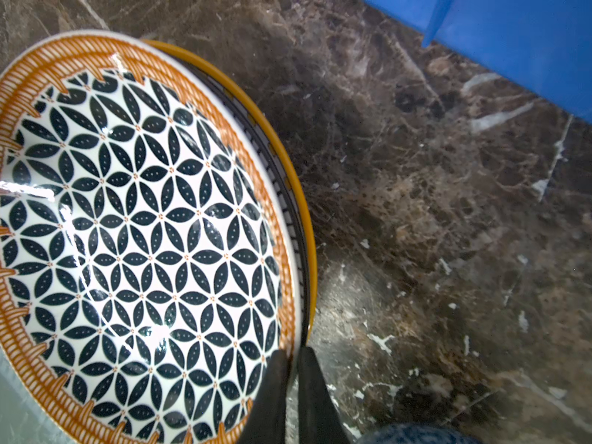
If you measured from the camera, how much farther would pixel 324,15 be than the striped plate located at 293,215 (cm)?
2.7 cm
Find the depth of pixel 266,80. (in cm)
13.7 cm
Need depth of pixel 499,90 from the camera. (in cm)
10.9 cm
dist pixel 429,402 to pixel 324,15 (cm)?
20.0 cm
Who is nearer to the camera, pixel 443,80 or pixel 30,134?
pixel 443,80
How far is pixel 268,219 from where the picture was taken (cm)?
9.5 cm
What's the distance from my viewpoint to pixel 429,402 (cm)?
13.9 cm
